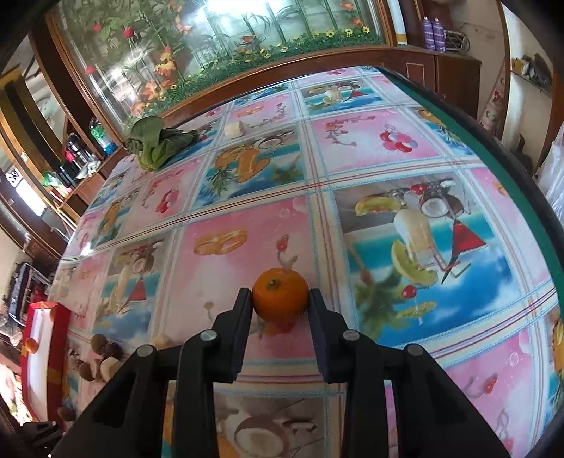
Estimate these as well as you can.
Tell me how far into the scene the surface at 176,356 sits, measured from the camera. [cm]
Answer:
I'd estimate 7 centimetres.
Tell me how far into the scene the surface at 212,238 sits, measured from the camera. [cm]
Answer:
I'd estimate 19 centimetres.
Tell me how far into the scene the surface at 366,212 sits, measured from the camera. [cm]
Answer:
I'd estimate 15 centimetres.
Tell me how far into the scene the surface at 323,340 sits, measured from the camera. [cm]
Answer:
I'd estimate 8 centimetres.
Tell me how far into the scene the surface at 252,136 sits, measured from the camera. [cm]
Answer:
I'd estimate 29 centimetres.
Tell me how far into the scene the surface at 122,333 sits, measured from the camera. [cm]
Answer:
I'd estimate 16 centimetres.
